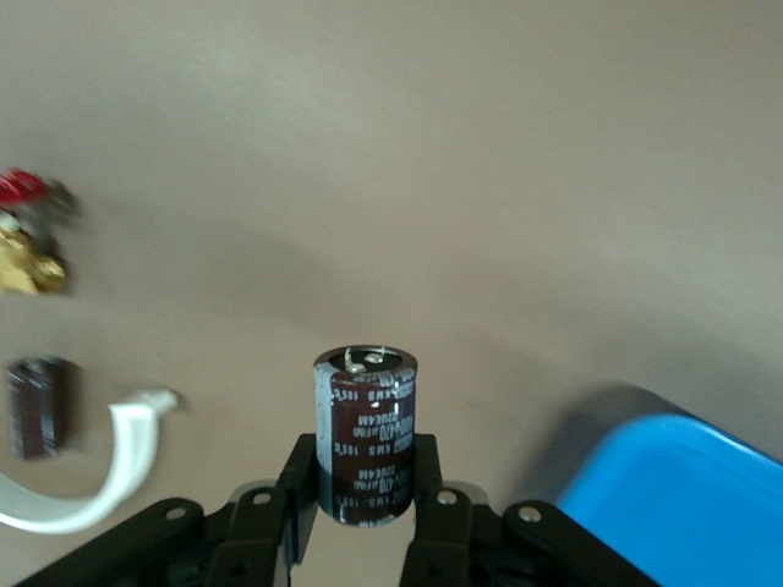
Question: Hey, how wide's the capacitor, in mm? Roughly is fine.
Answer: 28 millimeters

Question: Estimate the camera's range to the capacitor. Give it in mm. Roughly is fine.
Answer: 129 millimeters

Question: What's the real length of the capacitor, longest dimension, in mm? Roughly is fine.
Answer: 52 millimeters

